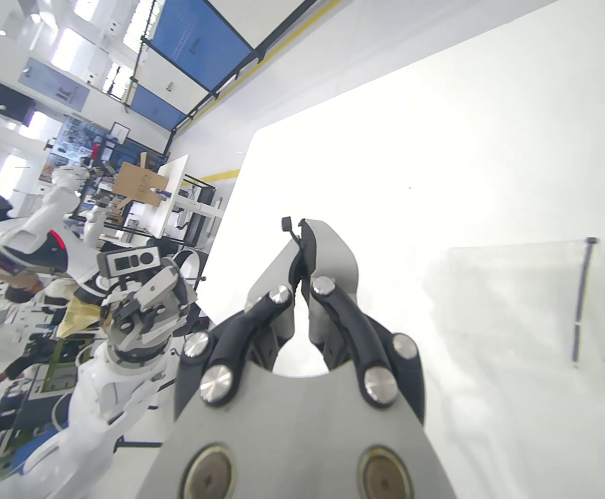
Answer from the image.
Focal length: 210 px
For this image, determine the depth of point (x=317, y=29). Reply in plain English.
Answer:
From the viewpoint of this photo, point (x=317, y=29) is 2.12 m away.
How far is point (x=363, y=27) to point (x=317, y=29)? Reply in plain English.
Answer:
Straight-line distance, point (x=363, y=27) to point (x=317, y=29): 0.70 m.
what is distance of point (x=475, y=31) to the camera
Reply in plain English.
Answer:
From where the picture was taken, point (x=475, y=31) is about 1.10 m away.
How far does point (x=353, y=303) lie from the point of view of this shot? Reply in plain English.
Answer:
Measured from the camera, point (x=353, y=303) is 0.08 m away.
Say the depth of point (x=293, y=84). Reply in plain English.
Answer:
The camera sees point (x=293, y=84) at a depth of 2.18 m.
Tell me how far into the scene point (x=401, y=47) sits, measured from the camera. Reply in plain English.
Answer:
In this image, the depth of point (x=401, y=47) is roughly 1.39 m.
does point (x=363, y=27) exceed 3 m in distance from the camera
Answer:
no
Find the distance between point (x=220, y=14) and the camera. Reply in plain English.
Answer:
Along the camera's viewing axis, point (x=220, y=14) is 2.51 m out.
